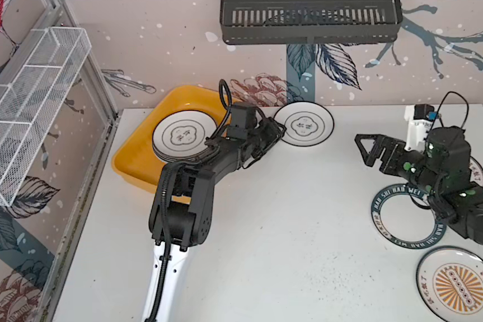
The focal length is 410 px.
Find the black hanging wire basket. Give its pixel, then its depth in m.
(275, 14), 1.071 m
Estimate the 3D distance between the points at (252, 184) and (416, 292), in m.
0.44
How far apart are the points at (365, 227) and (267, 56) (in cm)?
53.1
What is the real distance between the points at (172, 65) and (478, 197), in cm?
85.9
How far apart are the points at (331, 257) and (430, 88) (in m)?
0.62
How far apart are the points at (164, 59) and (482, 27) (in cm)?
86.1
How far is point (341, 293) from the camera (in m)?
0.88
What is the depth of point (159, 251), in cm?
67.6
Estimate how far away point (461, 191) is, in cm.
66.1
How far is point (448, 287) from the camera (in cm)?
88.0
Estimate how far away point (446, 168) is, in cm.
65.6
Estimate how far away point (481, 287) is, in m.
0.88
